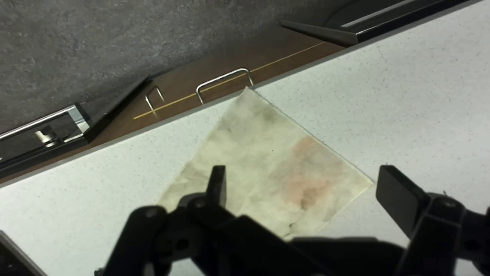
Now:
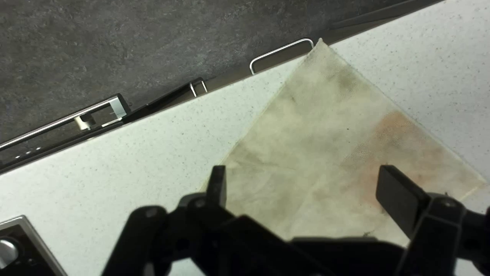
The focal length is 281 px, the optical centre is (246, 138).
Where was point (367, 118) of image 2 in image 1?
[287, 142]
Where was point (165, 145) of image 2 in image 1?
[126, 167]
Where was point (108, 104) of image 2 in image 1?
[66, 112]
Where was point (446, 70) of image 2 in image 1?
[342, 107]
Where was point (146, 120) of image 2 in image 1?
[107, 149]
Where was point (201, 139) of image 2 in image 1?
[156, 162]
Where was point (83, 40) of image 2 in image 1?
[28, 30]
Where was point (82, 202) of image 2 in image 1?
[55, 216]
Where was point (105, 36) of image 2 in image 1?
[53, 26]
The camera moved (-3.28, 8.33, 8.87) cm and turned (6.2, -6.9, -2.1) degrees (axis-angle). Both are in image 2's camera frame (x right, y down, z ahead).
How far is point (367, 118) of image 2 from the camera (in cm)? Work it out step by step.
Same point in image 1: (287, 142)
Lens distortion: small
With the camera's turn undone = (287, 142) rotated by (-6.2, 6.9, 2.1) degrees = (322, 175)
Disparity in y = 175 - 118 = 57 px
Pixels from centre = 175 - 138 = 37 px
Depth = (focal length * move down - pixels from centre * move ahead) / disparity = (281 * 8.33 - 37 * 8.87) / 57 = (2340.73 - 328.19) / 57 = 2012.54 / 57 = 35.3 cm
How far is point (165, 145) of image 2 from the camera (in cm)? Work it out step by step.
Same point in image 1: (126, 167)
Lens distortion: small
With the camera's turn undone = (126, 167) rotated by (-6.2, 6.9, 2.1) degrees = (161, 193)
Disparity in y = 193 - 145 = 48 px
Pixels from centre = 193 - 138 = 55 px
Depth = (focal length * move down - pixels from centre * move ahead) / disparity = (281 * 8.33 - 55 * 8.87) / 48 = (2340.73 - 487.85) / 48 = 1852.88 / 48 = 38.6 cm
